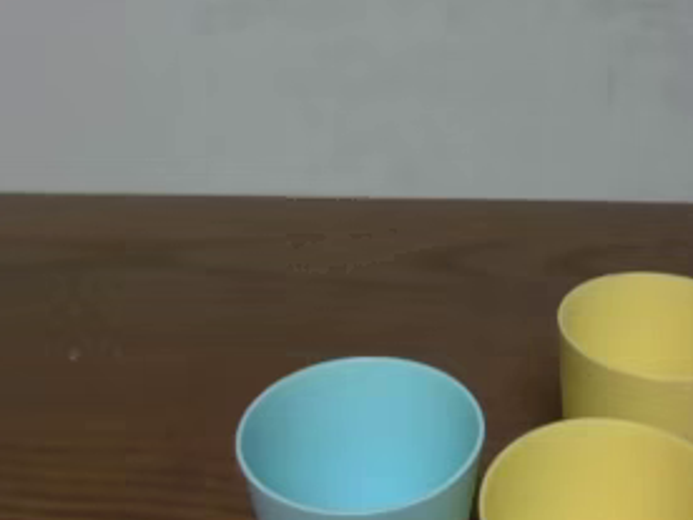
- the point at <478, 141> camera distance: 58.4 cm.
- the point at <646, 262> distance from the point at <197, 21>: 33.9 cm.
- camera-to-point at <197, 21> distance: 57.9 cm.
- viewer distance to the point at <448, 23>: 55.2 cm.
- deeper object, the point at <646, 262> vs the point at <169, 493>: The point at <646, 262>.
